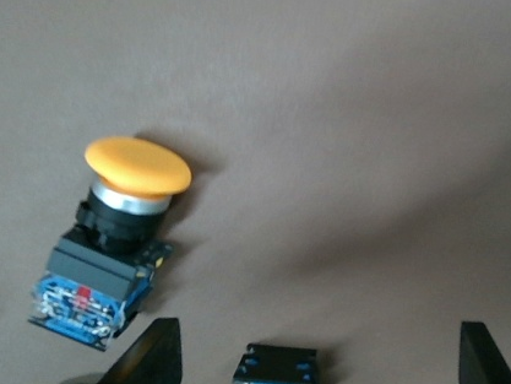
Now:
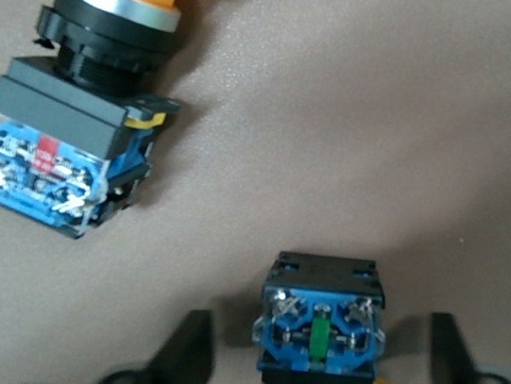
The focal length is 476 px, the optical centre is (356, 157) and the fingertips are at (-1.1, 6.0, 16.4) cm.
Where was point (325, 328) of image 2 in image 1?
out of view
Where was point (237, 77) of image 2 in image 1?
[215, 223]
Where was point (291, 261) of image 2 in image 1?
[254, 355]
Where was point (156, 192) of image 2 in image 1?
[158, 303]
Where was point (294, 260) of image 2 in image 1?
[256, 354]
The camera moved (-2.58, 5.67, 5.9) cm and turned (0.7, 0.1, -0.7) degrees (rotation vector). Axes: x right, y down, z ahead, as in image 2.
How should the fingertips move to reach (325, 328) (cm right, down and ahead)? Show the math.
In image 1: out of view, so can't triangulate
Depth by eye ≈ 13.0 cm
Right of the camera = (x - centre x) × depth / focal length = (325 - 356) × 13.0 / 476 = -0.8 cm
Down from the camera = (y - centre y) × depth / focal length = (328 - 157) × 13.0 / 476 = 4.7 cm
Offset = (right, down, depth) - fingertips = (-0.8, 4.7, 13.0) - (-1.1, 6.0, 16.4) = (0.3, -1.3, -3.4) cm
Would the fingertips close on that exact spot? maybe
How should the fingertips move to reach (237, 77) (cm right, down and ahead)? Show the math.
In image 1: (215, 223)
Lens distortion: small
Without the rotation = (215, 223) rotated by (-0.7, -0.1, 0.7) degrees = (213, 227)
Disparity in y = 227 - 77 = 150 px
Pixels from centre = 227 - 157 = 70 px
Depth = (focal length × move down - pixels from centre × move ahead) / disparity = (476 × 5.67 - 70 × 5.9) / 150 = (2698.92 - 413) / 150 = 2285.92 / 150 = 15.2 cm
Right of the camera = (x - centre x) × depth / focal length = (237 - 356) × 15.2 / 476 = -3.8 cm
Down from the camera = (y - centre y) × depth / focal length = (77 - 157) × 15.2 / 476 = -2.6 cm
Offset = (right, down, depth) - fingertips = (-3.8, -2.6, 15.2) - (-1.1, 6.0, 16.4) = (-2.7, -8.6, -1.2) cm
Would the fingertips close on that exact spot? no
